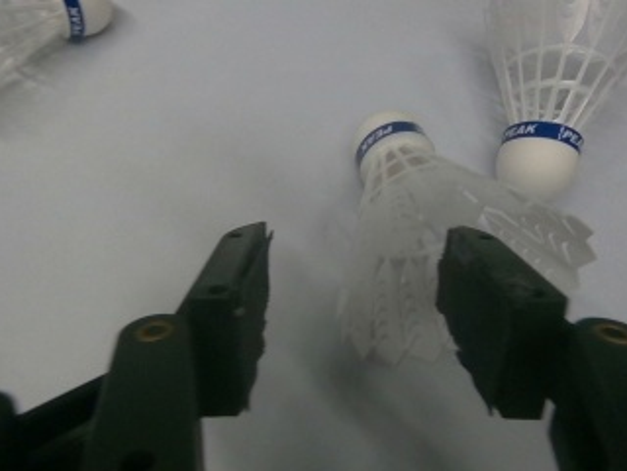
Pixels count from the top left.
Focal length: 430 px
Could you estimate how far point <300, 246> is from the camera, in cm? 15.0 cm.
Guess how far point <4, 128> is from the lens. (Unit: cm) I'd say 16.4 cm.
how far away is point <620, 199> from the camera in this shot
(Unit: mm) About 166 mm from the camera.
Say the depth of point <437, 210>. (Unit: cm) That's 12.2 cm.
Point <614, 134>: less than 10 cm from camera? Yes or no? no
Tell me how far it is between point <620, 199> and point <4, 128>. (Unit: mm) They're about 241 mm apart.
